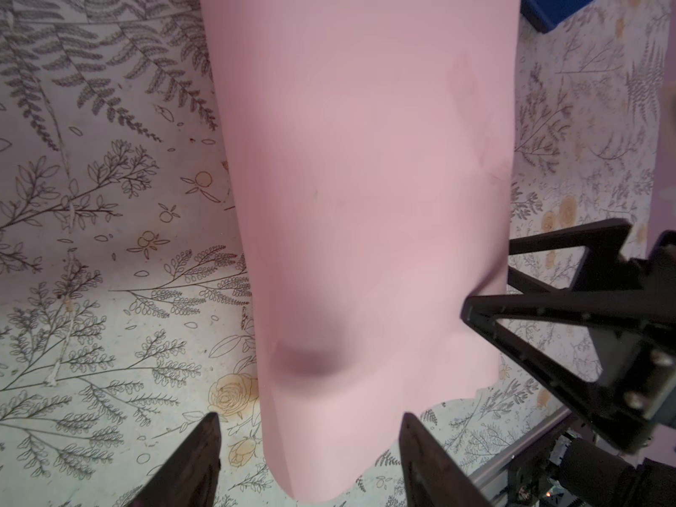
* **true distance the paper @ (x=355, y=197) to point (x=547, y=297):** 9.9 centimeters
* **camera-to-point (x=151, y=108) distance:** 13.8 centimeters
* **estimated 3D distance, point (x=72, y=255) to point (x=136, y=434):** 9.6 centimeters
* **depth of point (x=558, y=78):** 32.2 centimeters
